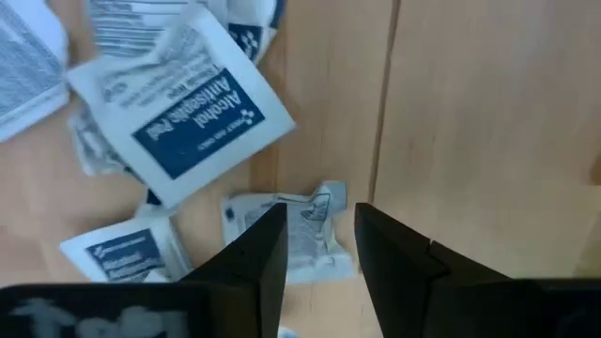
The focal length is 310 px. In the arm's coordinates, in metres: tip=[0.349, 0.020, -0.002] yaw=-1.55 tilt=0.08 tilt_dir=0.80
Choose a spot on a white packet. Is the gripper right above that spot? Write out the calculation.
White packet: at (320, 262)
Going straight down, the gripper lands at: (328, 212)
Offset right in the picture: about -0.002 m
Offset up in the picture: about -0.023 m
Picture right, in the arm's axes = (cos(yaw), sin(yaw)) = (cos(-1.55), sin(-1.55)) = (0.021, -1.000)
Picture up, in the arm's axes = (-sin(yaw), cos(yaw)) = (1.000, 0.021)
Move = offset right * picture right + offset up * picture up = -0.002 * (0.021, -1.000) + (-0.023) * (1.000, 0.021) = (-0.023, 0.002) m
Goal = tip + move = (0.349, 0.020) + (-0.023, 0.002) = (0.326, 0.022) m
Distance to move = sqrt((-0.023)^2 + 0.002^2) = 0.023 m
Lined up (within 0.02 m)? 0.023 >= 0.02, so no
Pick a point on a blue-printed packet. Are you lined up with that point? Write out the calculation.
Blue-printed packet: at (189, 112)
Going straight down, the gripper lands at: (328, 212)
Offset right in the picture: about -0.042 m
Offset up in the picture: about 0.040 m
Picture right, in the arm's axes = (cos(yaw), sin(yaw)) = (cos(-1.55), sin(-1.55)) = (0.021, -1.000)
Picture up, in the arm's axes = (-sin(yaw), cos(yaw)) = (1.000, 0.021)
Move = offset right * picture right + offset up * picture up = -0.042 * (0.021, -1.000) + 0.040 * (1.000, 0.021) = (0.039, 0.043) m
Goal = tip + move = (0.349, 0.020) + (0.039, 0.043) = (0.388, 0.063) m
Distance to move = sqrt(0.039^2 + 0.043^2) = 0.058 m
Lined up (within 0.02 m)? 0.058 >= 0.02, so no
